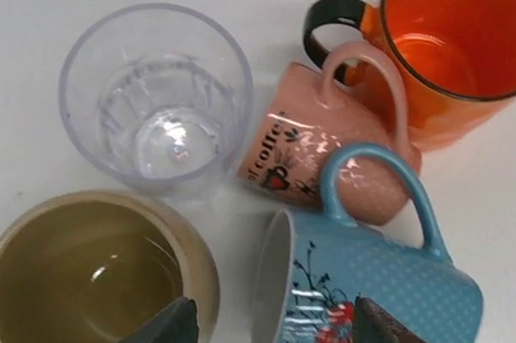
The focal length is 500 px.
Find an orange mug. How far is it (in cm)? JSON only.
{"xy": [467, 19], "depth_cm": 27.7}
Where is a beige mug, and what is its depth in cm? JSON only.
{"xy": [93, 261], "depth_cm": 26.8}
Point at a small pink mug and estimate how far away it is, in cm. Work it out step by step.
Pixel: (314, 120)
Edge pixels: (246, 156), (406, 99)
Size in pixels = √((406 − 246)² + (156 − 99)²) = 170 px
True size ≈ 8.1 cm
Depth = focal length × true size / size in pixels = 500 × 8.1 / 170 = 23.8 cm
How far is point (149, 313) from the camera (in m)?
0.28
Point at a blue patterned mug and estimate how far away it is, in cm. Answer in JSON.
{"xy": [322, 261], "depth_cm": 21.6}
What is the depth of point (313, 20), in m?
0.24
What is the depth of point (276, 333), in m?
0.21
